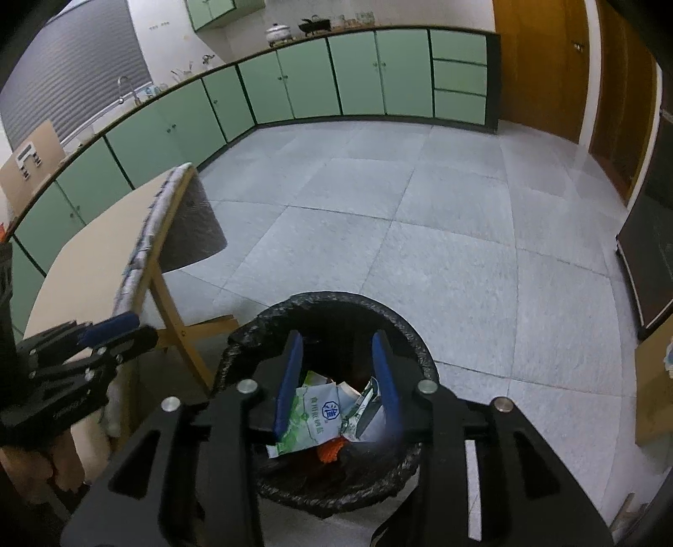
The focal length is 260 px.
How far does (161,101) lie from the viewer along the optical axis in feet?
3.814

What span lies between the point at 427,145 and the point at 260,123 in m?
1.614

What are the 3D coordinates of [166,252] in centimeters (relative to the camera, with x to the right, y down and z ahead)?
(-45.4, -6.1, 56.7)

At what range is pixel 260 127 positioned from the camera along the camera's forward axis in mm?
2104

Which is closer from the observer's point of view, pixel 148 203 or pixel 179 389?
pixel 148 203

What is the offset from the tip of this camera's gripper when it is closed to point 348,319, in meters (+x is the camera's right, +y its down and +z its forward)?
(0.013, 0.036, 0.292)

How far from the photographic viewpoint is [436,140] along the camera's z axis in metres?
1.343

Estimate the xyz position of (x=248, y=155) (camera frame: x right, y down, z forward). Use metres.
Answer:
(-0.668, -0.883, 1.674)

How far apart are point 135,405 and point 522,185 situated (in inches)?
73.28

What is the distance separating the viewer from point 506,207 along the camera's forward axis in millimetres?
891

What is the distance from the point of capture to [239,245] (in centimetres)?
101.4

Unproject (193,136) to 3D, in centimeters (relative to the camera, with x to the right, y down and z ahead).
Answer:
(-112.4, -107.0, 154.5)

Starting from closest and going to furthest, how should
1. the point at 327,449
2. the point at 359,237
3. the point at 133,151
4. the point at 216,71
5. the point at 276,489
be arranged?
the point at 276,489 < the point at 327,449 < the point at 359,237 < the point at 133,151 < the point at 216,71

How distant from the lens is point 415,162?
1.200 metres

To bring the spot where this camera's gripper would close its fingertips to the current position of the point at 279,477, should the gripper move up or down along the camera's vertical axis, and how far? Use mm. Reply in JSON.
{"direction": "down", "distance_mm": 251}

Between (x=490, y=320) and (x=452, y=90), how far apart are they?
1505mm

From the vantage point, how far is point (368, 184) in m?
1.121

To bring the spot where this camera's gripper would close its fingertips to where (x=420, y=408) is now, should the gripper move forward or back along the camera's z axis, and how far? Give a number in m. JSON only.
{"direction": "back", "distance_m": 0.055}

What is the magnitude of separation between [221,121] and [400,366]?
234.6 cm

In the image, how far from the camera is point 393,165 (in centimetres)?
119.7

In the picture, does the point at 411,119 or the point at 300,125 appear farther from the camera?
the point at 300,125

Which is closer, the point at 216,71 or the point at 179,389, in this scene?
the point at 179,389

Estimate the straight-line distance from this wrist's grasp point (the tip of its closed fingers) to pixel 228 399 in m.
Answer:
0.070

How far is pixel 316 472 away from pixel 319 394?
151 millimetres

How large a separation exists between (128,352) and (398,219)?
930 mm

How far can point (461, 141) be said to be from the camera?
131.5 centimetres

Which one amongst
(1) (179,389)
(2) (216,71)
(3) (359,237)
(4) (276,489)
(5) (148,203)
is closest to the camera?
(4) (276,489)
